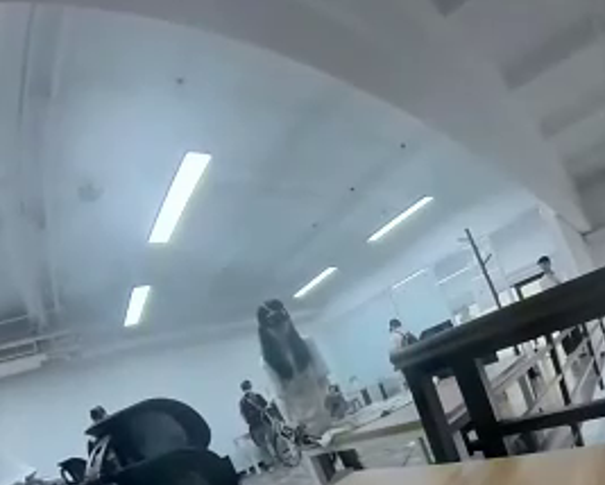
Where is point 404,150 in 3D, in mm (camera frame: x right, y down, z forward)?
(1421, -1389, 5107)

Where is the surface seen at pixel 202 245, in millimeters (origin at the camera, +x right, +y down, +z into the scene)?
(-1578, 16, 5721)

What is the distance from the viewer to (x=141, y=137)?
3529 mm

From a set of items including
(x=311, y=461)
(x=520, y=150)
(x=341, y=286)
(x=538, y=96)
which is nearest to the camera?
(x=311, y=461)

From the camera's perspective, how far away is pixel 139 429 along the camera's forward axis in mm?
651

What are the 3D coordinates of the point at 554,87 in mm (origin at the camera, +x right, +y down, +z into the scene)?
(3064, -2308, 3939)

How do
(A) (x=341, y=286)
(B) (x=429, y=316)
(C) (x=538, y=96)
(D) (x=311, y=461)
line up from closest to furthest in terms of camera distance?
(D) (x=311, y=461) < (C) (x=538, y=96) < (B) (x=429, y=316) < (A) (x=341, y=286)

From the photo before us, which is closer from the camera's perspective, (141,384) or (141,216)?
(141,216)

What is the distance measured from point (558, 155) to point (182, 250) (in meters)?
6.524

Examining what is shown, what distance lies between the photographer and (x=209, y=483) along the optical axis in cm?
56.8

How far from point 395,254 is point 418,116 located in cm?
479.2

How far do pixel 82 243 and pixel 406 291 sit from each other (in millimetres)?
5152

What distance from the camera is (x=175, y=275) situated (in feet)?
20.234

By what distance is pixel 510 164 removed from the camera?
307.5cm

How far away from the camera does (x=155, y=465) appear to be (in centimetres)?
56.2

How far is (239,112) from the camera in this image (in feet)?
12.232

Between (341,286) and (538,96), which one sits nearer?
(538,96)

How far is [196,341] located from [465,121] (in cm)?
629.7

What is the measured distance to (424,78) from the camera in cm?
203.3

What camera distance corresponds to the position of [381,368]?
241.69 inches

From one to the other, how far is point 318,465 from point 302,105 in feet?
11.528

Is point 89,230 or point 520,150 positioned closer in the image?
point 520,150

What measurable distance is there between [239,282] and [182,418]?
261.82 inches
